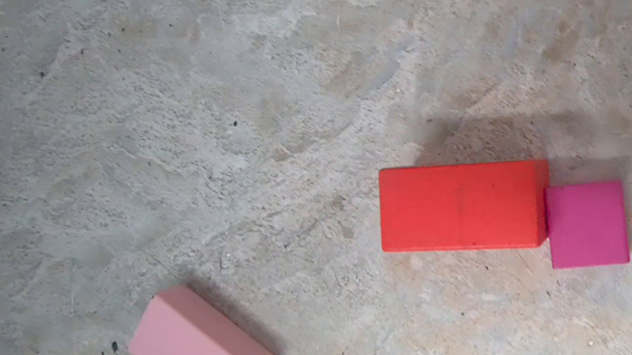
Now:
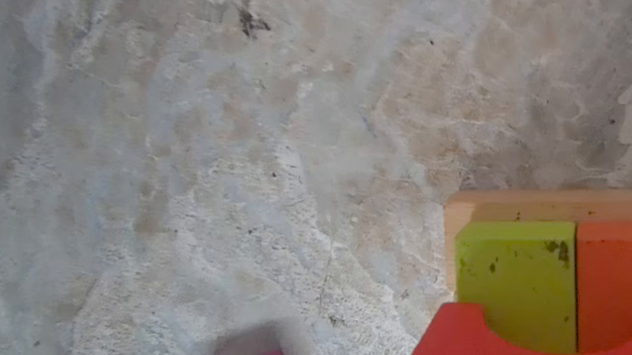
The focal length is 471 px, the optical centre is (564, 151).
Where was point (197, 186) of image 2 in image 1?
[604, 35]
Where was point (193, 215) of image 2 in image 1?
[592, 56]
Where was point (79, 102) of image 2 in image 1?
out of view
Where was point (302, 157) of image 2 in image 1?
out of view
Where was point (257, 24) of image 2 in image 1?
out of view
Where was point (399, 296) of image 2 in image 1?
out of view
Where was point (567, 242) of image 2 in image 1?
out of view
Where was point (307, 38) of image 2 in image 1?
out of view
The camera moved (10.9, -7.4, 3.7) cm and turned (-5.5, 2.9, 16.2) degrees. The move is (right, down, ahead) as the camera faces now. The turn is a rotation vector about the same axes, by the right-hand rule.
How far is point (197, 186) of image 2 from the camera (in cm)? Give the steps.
In image 1: (604, 35)
Lens distortion: small, but non-square pixels can throw off triangulation
Estimated depth: about 15.0 cm
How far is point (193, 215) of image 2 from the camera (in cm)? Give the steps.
In image 1: (592, 56)
Lens distortion: small, but non-square pixels can throw off triangulation
Estimated depth: about 15.2 cm
